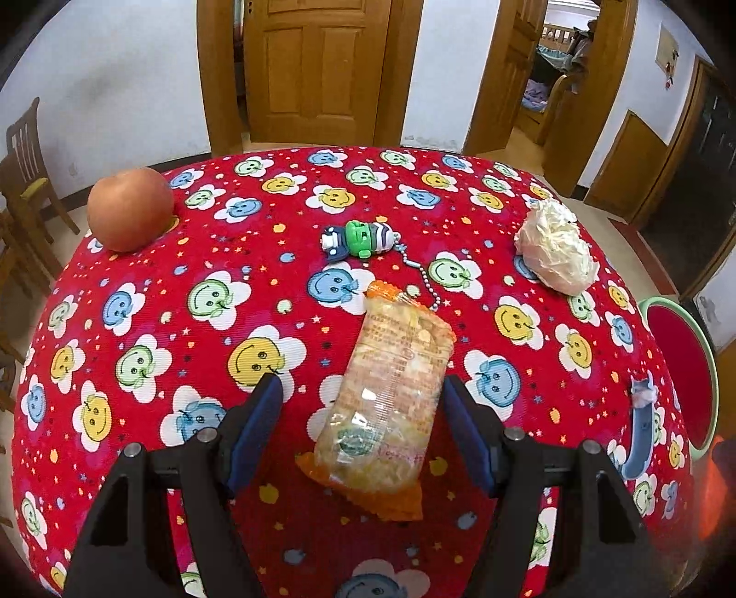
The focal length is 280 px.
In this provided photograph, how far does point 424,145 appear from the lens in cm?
129.2

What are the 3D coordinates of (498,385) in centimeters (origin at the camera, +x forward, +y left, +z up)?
(12.9, -6.8, -4.1)

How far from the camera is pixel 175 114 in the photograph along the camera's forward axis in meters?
0.922

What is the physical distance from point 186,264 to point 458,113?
147.0 cm

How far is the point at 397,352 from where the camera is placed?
11.6 centimetres

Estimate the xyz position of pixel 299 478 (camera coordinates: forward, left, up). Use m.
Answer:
(0.098, 0.027, -0.071)

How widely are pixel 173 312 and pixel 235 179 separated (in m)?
0.148

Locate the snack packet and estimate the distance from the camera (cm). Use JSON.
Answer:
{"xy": [391, 396], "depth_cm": 10.2}

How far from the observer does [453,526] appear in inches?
3.45

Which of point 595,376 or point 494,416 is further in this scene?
point 595,376

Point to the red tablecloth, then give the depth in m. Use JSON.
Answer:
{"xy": [258, 284], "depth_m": 0.154}

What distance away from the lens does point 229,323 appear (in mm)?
137

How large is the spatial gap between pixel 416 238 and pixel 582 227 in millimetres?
227

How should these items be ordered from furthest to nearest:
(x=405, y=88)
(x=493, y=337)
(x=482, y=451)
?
(x=405, y=88) → (x=493, y=337) → (x=482, y=451)

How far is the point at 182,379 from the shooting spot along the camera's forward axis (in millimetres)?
115

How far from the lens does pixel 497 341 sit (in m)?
0.144

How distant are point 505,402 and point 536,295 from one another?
86mm

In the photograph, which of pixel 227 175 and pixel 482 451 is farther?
pixel 227 175

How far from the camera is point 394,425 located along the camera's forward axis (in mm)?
95
